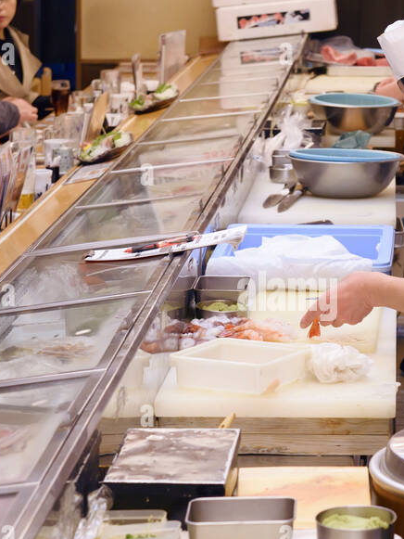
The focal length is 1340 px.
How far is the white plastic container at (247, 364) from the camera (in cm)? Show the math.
Edges: (171, 360), (305, 373)
True span ≈ 28.1 cm
Span in pixels = √((305 - 171)² + (373 - 360)²) = 135 px
Depth = focal length × true span / span in pixels = 1340 × 28.1 / 135 = 278.9 cm
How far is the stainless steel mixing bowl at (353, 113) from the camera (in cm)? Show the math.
Edges: (309, 105), (399, 105)
True span ≈ 37.9 cm
Span in pixels = 399 - 309 = 90 px
Depth = focal length × true span / span in pixels = 1340 × 37.9 / 90 = 564.3 cm
